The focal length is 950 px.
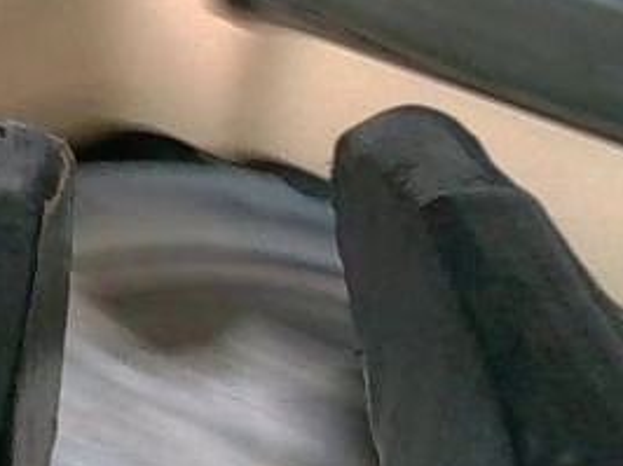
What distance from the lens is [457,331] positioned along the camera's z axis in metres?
0.072

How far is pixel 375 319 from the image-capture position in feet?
0.304

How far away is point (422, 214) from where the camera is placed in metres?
0.080

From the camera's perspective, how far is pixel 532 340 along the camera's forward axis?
0.068 m

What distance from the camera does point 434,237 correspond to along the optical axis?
0.254 ft

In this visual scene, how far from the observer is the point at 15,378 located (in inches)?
2.40
